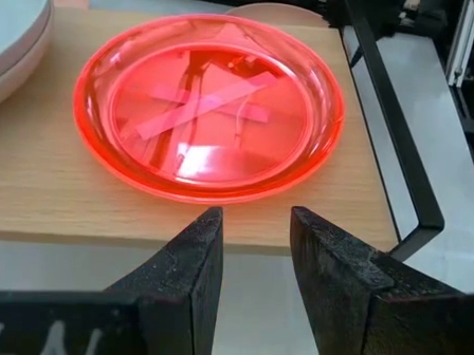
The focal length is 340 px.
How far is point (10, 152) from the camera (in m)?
0.185
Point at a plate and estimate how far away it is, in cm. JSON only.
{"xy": [210, 107], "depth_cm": 21.4}
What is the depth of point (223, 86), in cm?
22.6
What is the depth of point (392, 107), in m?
0.179
